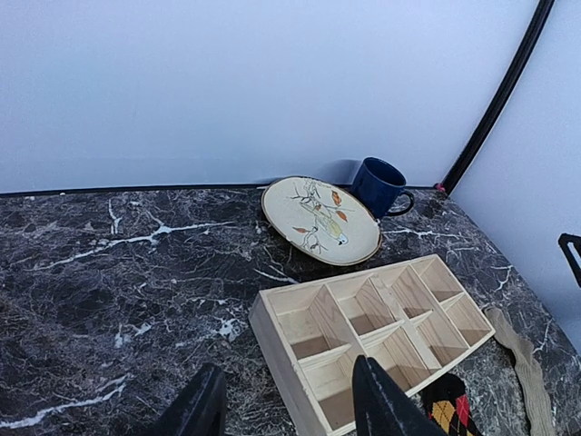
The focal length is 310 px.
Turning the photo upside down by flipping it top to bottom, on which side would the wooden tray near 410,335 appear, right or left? Right
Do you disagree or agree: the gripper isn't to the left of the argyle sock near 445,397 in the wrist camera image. Disagree
